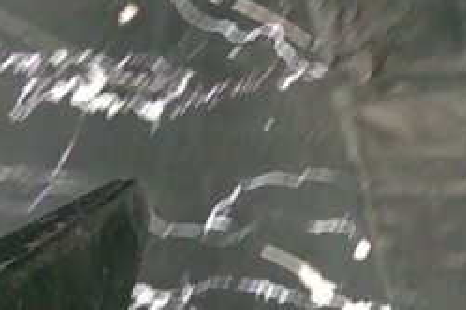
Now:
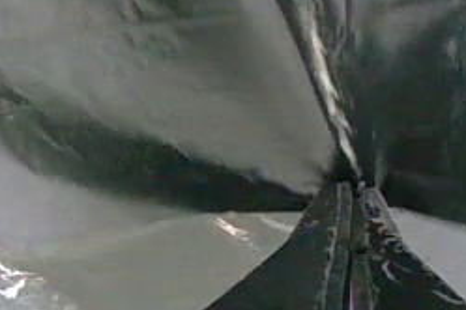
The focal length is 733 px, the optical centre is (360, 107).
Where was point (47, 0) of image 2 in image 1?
out of view
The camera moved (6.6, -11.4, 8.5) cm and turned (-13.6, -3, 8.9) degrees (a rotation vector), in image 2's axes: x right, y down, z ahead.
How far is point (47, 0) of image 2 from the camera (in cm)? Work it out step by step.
Match in image 1: out of view, so can't triangulate
Depth by eye: about 12.8 cm
